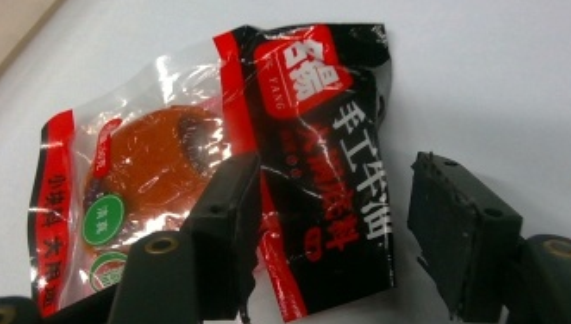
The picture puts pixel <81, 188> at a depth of 140 mm.
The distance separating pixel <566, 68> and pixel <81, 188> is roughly 176 mm.
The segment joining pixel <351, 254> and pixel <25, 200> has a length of 156 mm.
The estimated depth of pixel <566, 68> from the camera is 123 mm.
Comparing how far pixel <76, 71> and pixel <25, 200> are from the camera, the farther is pixel <76, 71>.
